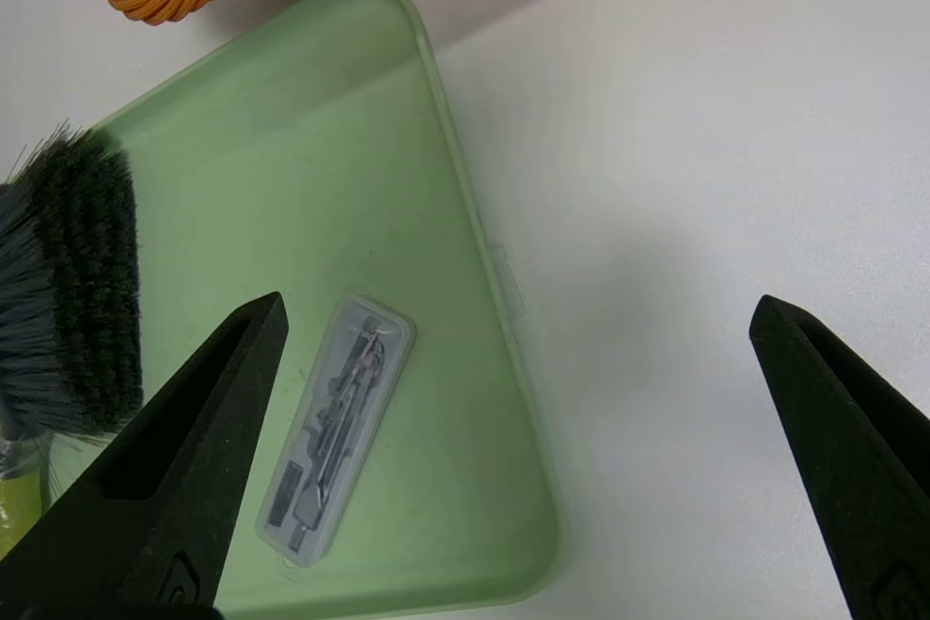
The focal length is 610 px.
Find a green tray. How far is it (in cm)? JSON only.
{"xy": [302, 182], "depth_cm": 28.0}
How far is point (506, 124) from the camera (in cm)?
24.5
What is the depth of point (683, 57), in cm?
21.9
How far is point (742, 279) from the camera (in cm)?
21.7
